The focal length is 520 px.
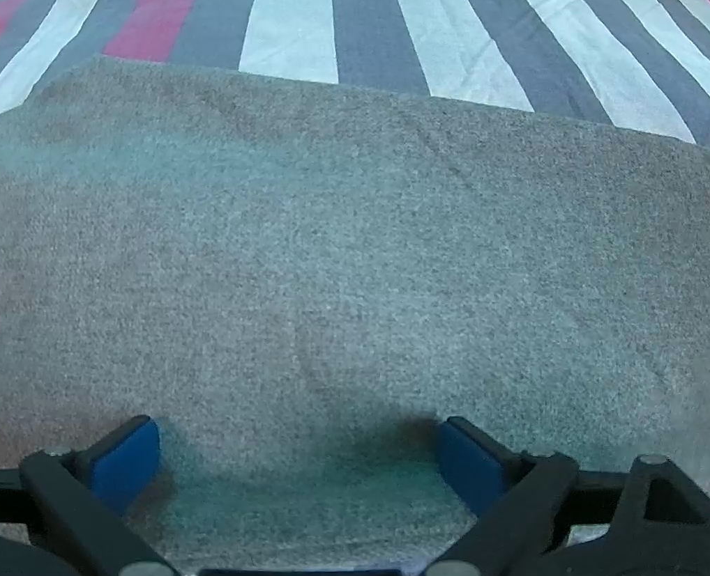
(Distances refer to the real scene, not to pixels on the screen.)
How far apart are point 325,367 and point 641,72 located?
29.8cm

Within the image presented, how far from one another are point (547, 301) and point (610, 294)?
1.13 inches

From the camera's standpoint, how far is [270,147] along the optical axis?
0.22 meters

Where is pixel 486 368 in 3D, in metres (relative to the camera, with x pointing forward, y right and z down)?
(0.163, 0.043, 0.025)

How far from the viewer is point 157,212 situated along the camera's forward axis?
7.50 inches

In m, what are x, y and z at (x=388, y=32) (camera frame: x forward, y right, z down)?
(0.303, 0.024, -0.163)

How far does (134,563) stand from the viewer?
0.06 m

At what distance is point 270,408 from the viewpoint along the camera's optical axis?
15.4cm

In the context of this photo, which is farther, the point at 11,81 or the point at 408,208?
the point at 11,81

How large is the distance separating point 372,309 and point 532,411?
2.46 inches

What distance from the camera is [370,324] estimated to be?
17.0 centimetres

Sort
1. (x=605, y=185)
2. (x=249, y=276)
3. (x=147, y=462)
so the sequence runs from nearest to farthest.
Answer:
(x=147, y=462), (x=249, y=276), (x=605, y=185)

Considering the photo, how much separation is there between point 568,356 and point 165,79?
0.23 metres

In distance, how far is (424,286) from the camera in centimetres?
17.9

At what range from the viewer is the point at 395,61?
281 mm

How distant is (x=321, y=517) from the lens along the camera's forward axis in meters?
0.14

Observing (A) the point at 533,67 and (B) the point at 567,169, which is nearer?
(B) the point at 567,169

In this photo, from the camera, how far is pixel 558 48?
11.84 inches

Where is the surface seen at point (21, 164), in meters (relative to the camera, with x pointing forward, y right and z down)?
(0.210, -0.160, -0.063)

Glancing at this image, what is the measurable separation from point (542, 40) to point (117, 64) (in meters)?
0.27

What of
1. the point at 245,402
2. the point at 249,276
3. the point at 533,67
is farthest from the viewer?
the point at 533,67

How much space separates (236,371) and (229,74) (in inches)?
6.33

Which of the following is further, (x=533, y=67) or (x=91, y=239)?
(x=533, y=67)
